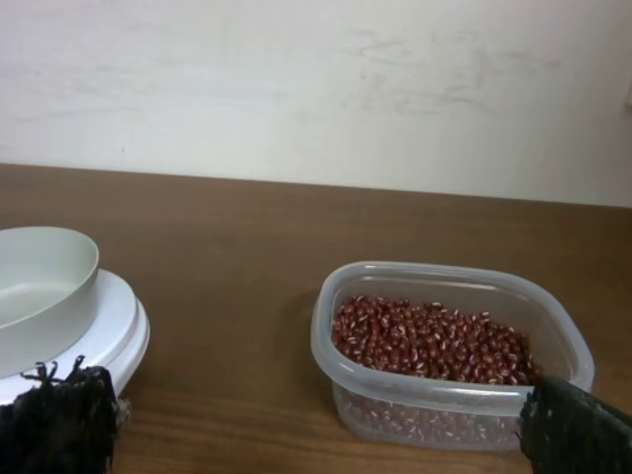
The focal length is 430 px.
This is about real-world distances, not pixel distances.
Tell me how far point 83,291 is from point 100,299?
0.166 feet

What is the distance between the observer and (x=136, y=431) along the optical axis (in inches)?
10.75

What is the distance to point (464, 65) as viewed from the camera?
0.53 meters

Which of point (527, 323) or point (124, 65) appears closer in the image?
point (527, 323)

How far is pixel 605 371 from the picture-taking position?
0.33 meters

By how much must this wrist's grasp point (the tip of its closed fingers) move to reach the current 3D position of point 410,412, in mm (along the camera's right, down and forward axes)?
(51, 64, 143)

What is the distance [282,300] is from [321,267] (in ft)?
0.22

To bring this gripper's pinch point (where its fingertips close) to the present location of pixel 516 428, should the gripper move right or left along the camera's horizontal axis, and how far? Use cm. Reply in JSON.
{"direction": "right", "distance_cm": 11.3}

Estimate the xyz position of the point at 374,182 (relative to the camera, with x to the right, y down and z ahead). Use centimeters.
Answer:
(8.5, -7.9, 61.5)

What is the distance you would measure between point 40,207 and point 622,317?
2.151 ft

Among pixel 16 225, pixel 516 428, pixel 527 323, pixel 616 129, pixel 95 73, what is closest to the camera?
pixel 516 428

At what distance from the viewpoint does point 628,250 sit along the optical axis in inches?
19.26

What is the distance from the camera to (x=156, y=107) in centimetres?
59.6

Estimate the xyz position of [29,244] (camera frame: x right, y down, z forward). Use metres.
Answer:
(-0.213, 0.005, 0.320)

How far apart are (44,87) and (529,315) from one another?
2.175 ft

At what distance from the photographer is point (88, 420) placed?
85 millimetres

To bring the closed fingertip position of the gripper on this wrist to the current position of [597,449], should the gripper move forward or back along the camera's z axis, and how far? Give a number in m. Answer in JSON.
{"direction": "back", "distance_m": 0.024}

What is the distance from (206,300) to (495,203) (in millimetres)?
418

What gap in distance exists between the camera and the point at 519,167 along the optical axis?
581mm

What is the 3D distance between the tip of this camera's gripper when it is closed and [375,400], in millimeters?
156

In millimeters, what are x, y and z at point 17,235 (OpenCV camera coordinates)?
(-219, -1, 316)

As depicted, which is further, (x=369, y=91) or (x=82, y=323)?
(x=369, y=91)

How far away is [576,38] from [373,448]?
514 millimetres

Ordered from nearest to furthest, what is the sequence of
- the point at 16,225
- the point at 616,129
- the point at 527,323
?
1. the point at 527,323
2. the point at 16,225
3. the point at 616,129

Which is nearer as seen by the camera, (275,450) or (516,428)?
(516,428)

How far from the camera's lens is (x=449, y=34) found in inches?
20.15

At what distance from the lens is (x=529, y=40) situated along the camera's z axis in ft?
1.65
